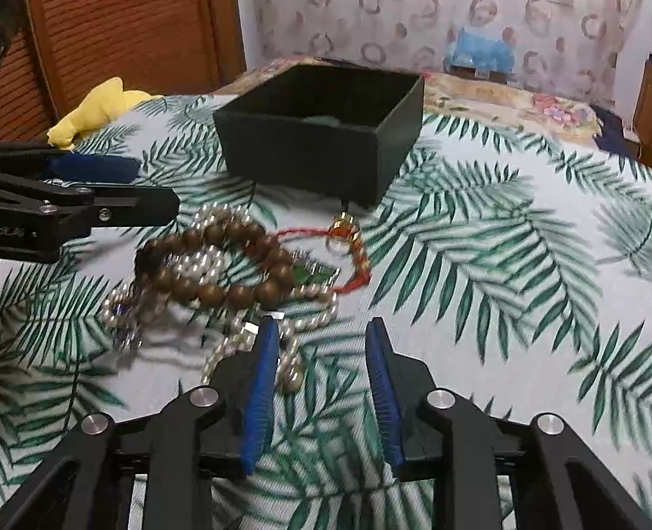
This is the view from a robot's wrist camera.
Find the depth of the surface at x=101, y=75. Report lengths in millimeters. 822 mm
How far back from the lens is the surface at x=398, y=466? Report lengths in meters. 0.068 m
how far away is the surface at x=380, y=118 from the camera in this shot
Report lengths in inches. 12.2 in
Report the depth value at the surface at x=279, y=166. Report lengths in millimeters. 250 mm
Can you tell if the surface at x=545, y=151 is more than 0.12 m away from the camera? Yep
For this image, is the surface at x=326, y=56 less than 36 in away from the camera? Nope
